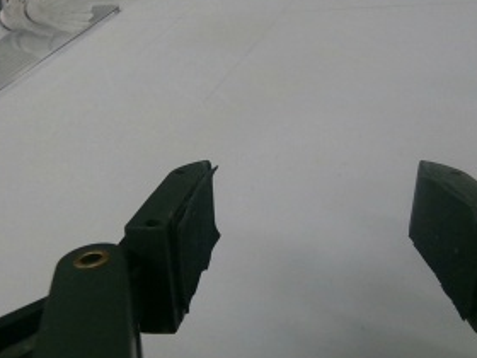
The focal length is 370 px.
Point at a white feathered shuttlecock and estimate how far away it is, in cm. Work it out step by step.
Position in the image: (46, 9)
Opposite edges: (2, 5), (91, 5)
Span in the image = 91 − 2 = 89 px
Physical span ≈ 9.8 cm
Depth = focal length × physical span / span in the image = 370 × 9.8 / 89 = 40.7 cm
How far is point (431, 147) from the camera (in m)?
0.177
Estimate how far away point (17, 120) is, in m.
0.302
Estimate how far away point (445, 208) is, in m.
0.083
